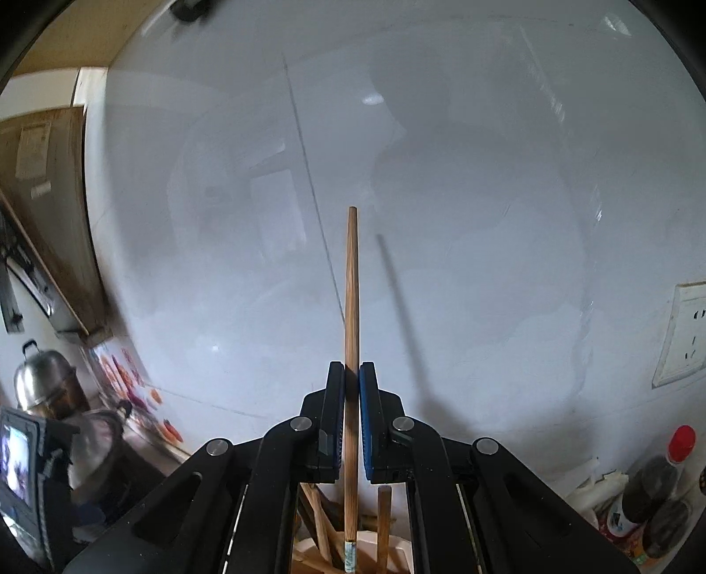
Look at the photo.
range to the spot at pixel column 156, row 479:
38 cm.
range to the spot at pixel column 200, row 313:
23 cm.
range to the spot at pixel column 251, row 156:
16 cm.
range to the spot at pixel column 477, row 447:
6 cm.
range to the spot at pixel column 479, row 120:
11 cm.
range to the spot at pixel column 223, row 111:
15 cm.
